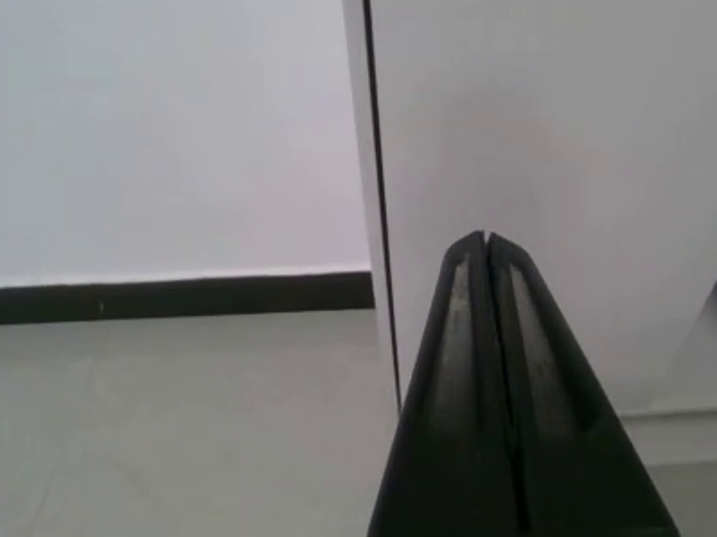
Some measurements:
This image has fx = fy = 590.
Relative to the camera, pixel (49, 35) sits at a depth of 42 centimeters.
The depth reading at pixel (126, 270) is 57 centimeters.
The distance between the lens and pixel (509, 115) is 22 centimeters.
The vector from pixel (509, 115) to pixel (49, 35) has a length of 35 centimeters.
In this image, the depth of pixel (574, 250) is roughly 27 centimeters.
